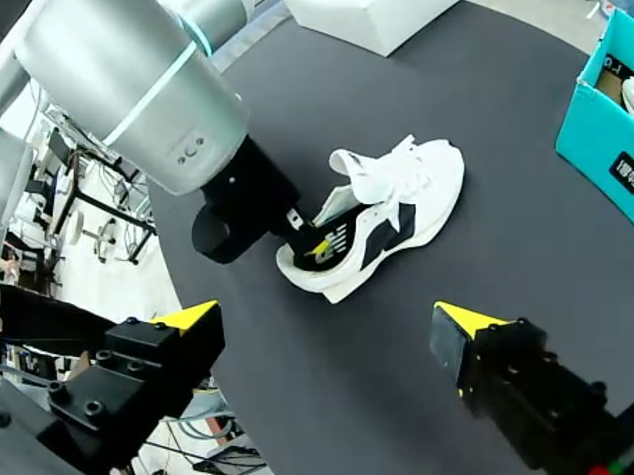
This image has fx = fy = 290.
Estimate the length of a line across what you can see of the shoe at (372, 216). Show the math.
Actual span ~ 23.9 cm
Edge pixels: (328, 298), (413, 142)
Span in pixels = sqrt((413 - 328)**2 + (298 - 142)**2) = 178 px
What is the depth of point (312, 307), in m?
0.42
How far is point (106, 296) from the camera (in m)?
1.97
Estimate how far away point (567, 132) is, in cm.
30.3
